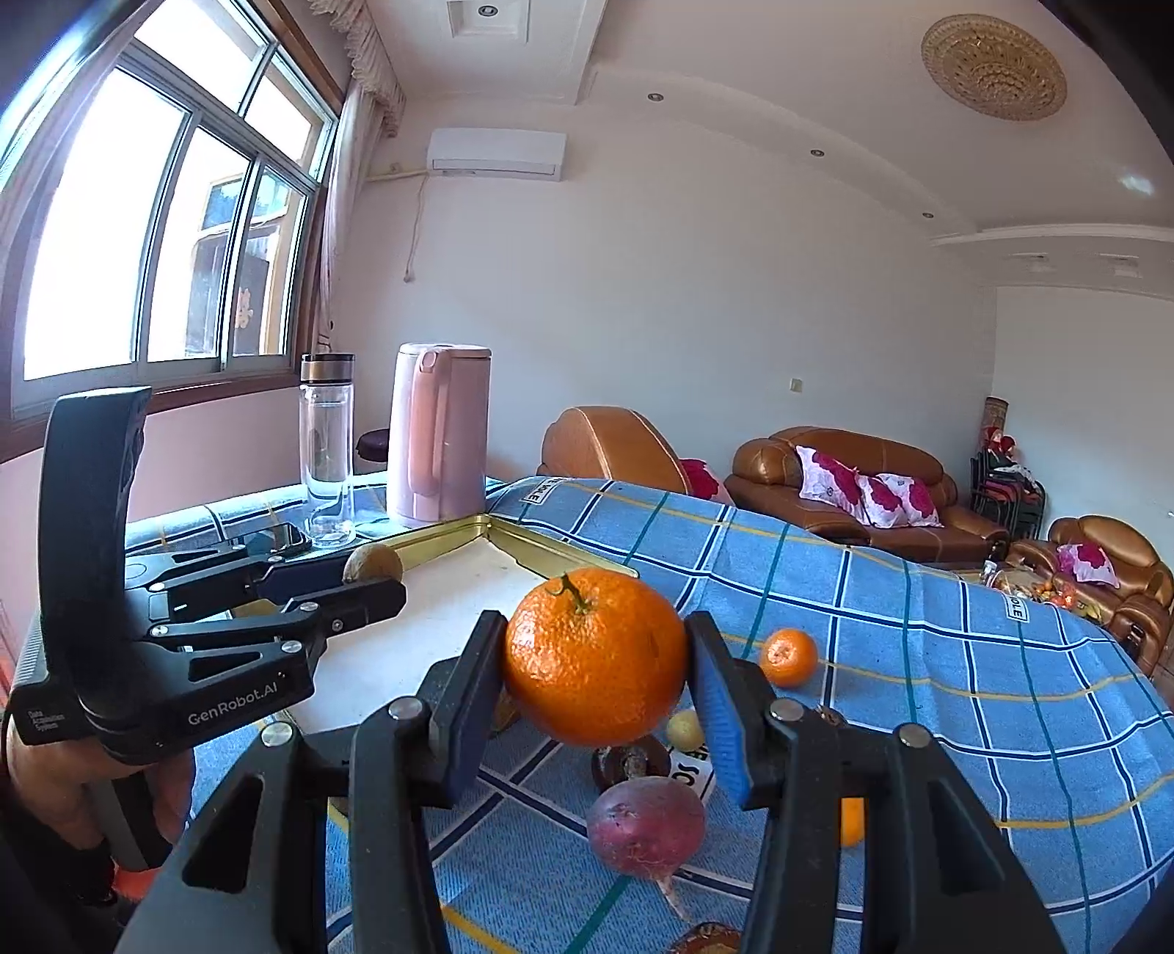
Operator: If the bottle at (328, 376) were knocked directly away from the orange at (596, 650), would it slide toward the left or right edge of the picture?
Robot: left
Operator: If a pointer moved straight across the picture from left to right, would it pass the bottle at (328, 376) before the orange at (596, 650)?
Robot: yes
